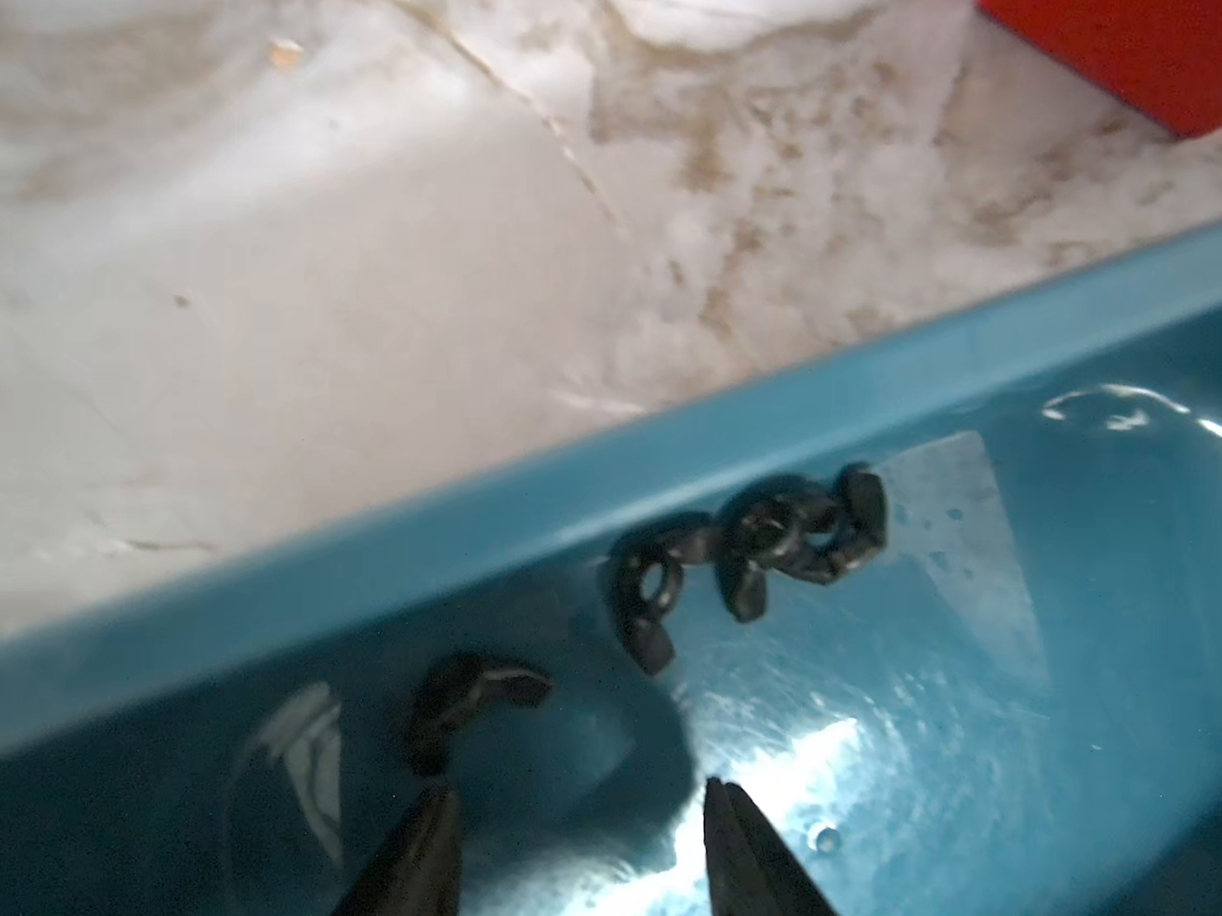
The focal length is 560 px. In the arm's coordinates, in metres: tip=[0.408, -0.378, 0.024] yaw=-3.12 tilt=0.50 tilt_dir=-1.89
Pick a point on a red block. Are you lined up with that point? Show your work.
Red block: at (1196, 50)
Going straight down, the gripper lands at: (585, 814)
Offset right in the image ≈ 0.104 m
Offset up in the image ≈ 0.121 m
Image right, in the arm's axes = (cos(yaw), sin(yaw)) = (cos(-3.12), sin(-3.12)) = (-1.000, -0.022)
Image up, in the arm's axes = (-sin(yaw), cos(yaw)) = (0.022, -1.000)
Move = offset right * image right + offset up * image up = 0.104 * (-1.000, -0.022) + 0.121 * (0.022, -1.000) = (-0.101, -0.123) m
New position = tip + move = (0.408, -0.378) + (-0.101, -0.123) = (0.307, -0.501) m
Length of the move = sqrt((-0.101)^2 + (-0.123)^2) = 0.159 m
Lined up (within 0.02 m)? 0.159 >= 0.02, so no
